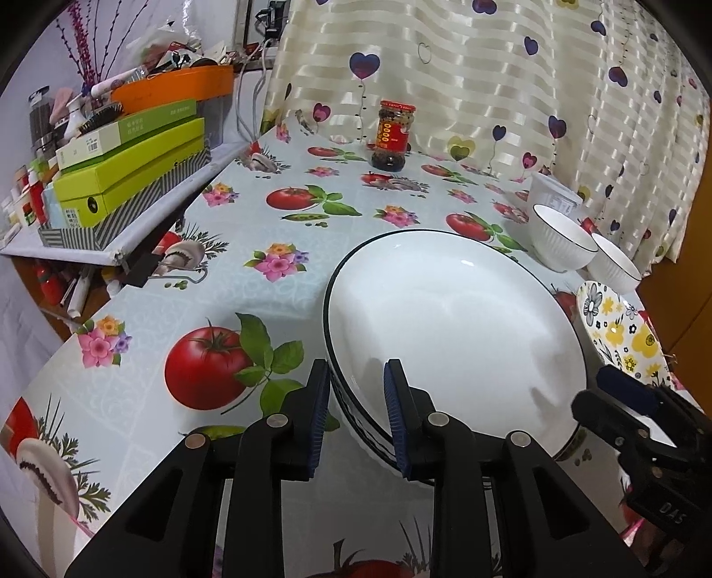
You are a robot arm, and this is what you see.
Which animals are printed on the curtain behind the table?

No animals; it has hearts.

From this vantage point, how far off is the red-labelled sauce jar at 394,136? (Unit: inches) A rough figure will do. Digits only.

17

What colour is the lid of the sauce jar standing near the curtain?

The lid of the sauce jar is red.

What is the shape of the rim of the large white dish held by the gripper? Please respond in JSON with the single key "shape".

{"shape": "round"}

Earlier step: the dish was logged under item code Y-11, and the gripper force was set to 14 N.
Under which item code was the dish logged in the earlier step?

Item code Y-11

